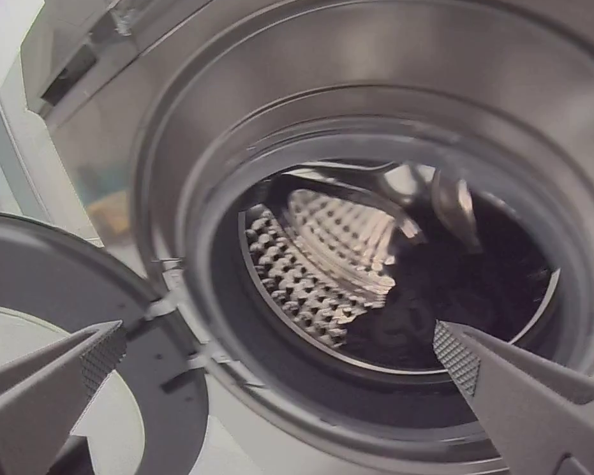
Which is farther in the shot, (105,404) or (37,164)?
(37,164)

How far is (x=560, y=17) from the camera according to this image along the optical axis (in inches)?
4.01

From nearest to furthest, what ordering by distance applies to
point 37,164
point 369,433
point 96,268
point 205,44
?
1. point 205,44
2. point 96,268
3. point 369,433
4. point 37,164

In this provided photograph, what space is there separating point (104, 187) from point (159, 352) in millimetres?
177

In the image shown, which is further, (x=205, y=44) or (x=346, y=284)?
(x=346, y=284)

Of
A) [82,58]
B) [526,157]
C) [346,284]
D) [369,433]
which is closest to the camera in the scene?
[526,157]

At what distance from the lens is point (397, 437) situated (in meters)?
0.325

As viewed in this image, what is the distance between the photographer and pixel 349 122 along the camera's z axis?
0.573 feet

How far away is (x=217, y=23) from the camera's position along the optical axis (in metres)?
0.163

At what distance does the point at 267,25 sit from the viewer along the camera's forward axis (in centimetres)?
15.6

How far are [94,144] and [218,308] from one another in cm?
20.1

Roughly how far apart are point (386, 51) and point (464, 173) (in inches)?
2.96

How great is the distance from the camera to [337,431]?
1.188ft

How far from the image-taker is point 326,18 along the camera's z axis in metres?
0.143

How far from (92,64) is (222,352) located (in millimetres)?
325

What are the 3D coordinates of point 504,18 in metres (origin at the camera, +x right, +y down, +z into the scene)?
(0.096, -0.091, 0.113)

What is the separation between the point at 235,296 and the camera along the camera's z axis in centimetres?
34.4

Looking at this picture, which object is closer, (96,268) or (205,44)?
(205,44)

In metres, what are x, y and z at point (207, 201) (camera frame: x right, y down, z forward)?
(-0.069, -0.027, 0.252)

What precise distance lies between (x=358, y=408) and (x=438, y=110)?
12.57 inches

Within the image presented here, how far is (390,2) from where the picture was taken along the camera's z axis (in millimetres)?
128

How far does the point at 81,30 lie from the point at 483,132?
0.296 meters

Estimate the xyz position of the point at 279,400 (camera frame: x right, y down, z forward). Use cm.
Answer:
(-1.8, 19.2, 38.1)
